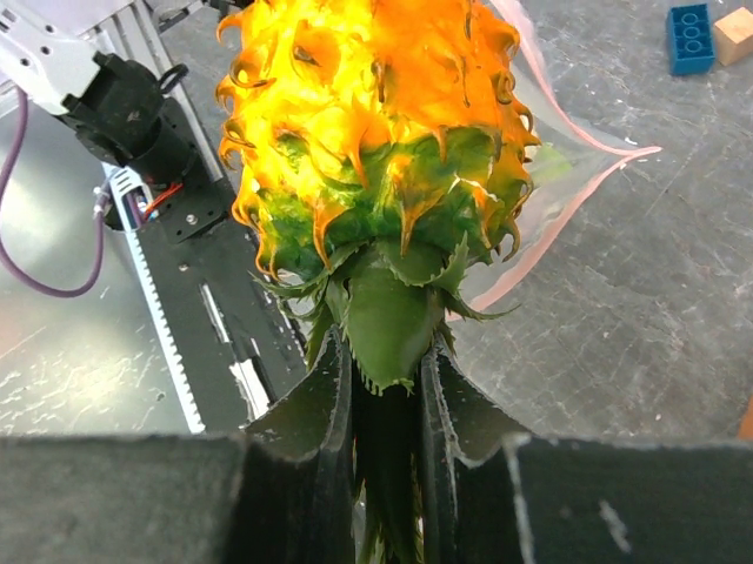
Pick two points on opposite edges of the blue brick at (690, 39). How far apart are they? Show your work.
True size ≈ 3.7 cm
Endpoints: (668, 41), (712, 38)
Size in the image = sqrt((712 - 668)^2 + (41 - 38)^2) = 44 px
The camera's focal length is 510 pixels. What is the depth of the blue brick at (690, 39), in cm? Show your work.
Distance from the camera = focal length * true size / size in the image = 510 * 3.7 / 44 = 42.9 cm
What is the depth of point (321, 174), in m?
0.12
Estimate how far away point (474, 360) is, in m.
0.43
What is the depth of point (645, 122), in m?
0.47
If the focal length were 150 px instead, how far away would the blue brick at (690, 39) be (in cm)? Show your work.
Distance from the camera = focal length * true size / size in the image = 150 * 3.7 / 44 = 12.6 cm
